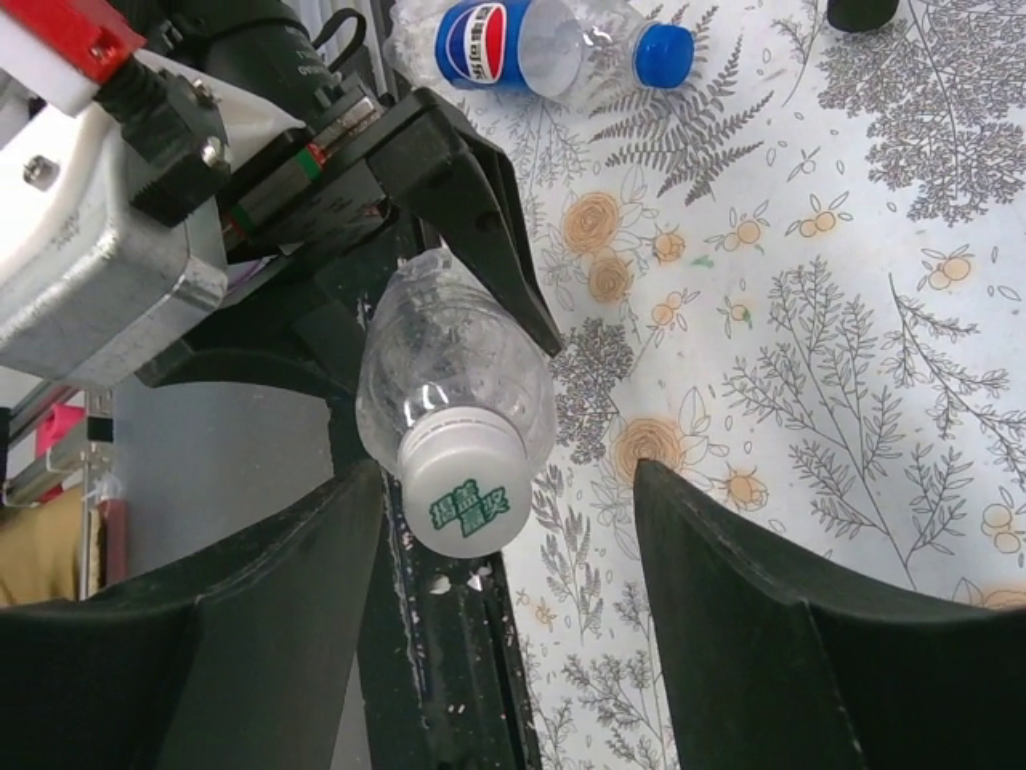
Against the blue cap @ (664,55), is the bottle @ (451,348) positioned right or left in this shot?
left
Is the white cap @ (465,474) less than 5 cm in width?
yes
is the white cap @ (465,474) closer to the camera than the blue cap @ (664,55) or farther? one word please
closer
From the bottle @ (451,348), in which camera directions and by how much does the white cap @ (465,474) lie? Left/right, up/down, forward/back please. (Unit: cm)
right: 0.8 cm, down: 3.1 cm, back: 5.2 cm
